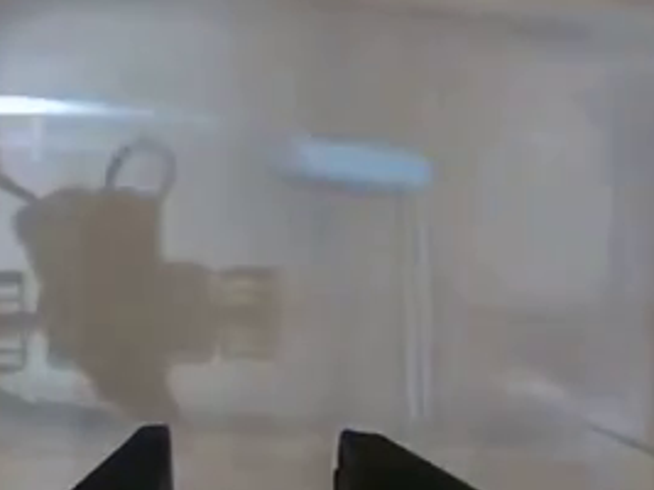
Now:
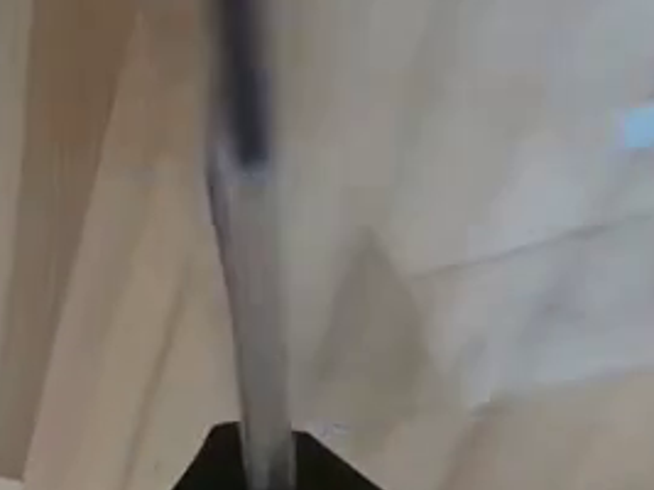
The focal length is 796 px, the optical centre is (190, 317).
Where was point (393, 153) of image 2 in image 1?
out of view
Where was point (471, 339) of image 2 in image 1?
out of view
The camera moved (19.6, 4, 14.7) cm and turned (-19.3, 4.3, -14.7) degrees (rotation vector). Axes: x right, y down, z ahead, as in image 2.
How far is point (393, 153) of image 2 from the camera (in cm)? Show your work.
In image 1: out of view, so can't triangulate
Depth by eye ≈ 19.0 cm
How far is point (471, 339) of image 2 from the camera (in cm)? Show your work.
In image 1: out of view, so can't triangulate
Depth by eye ≈ 21.8 cm
